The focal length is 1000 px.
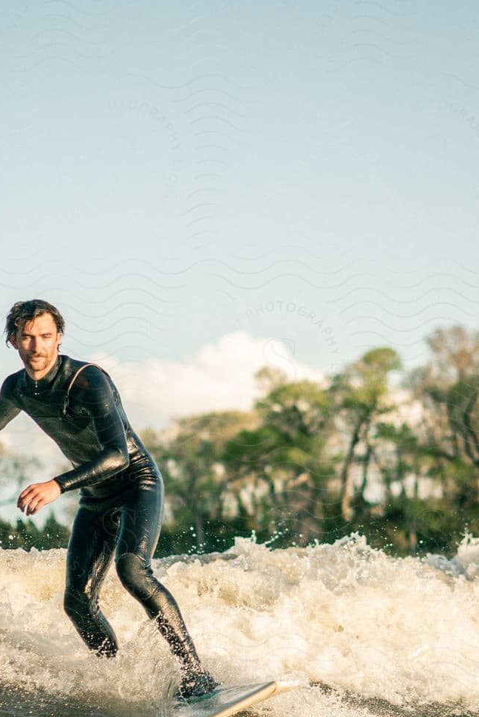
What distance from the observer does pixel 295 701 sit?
597cm

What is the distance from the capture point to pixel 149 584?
17.0ft

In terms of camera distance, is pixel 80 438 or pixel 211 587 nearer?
pixel 80 438

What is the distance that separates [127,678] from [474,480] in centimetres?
3584

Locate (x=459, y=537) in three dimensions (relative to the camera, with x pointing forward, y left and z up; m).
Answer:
(39.47, -8.71, -7.14)

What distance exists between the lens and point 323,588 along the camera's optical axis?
8.59 m

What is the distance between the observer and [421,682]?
7.23m

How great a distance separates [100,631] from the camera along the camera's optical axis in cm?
586

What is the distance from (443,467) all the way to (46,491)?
38179 millimetres

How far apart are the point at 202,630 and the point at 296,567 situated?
176cm

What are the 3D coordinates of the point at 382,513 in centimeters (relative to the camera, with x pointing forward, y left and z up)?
(4161, -598, -651)

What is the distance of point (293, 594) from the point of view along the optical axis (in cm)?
851

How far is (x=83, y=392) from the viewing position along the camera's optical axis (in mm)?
5377

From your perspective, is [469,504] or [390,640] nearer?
[390,640]

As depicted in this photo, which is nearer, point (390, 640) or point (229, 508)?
point (390, 640)

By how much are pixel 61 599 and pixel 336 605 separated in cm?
234

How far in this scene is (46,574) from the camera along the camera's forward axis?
9.03m

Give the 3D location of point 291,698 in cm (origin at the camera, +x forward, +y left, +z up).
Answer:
(597, -32, -209)

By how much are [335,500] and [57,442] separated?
37.5m

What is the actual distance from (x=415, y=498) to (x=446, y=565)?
30.2 metres

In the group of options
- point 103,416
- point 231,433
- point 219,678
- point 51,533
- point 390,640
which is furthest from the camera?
point 231,433

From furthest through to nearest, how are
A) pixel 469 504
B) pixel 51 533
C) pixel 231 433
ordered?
pixel 231 433 > pixel 469 504 > pixel 51 533

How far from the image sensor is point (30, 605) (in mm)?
7576
